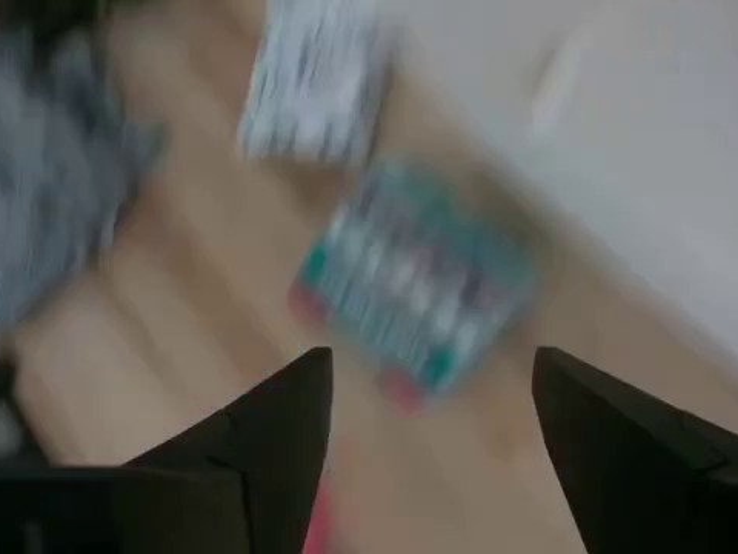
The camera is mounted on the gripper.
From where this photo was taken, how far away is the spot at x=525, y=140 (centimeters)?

~37.5 cm.

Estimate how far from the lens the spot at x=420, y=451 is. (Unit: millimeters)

~380 mm.

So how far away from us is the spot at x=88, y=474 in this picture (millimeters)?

~36 mm.

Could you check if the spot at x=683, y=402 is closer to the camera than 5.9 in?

No.

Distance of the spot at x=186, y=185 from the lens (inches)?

~17.7 in.

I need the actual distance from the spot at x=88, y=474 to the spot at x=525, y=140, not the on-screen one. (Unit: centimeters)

~38.5 cm.

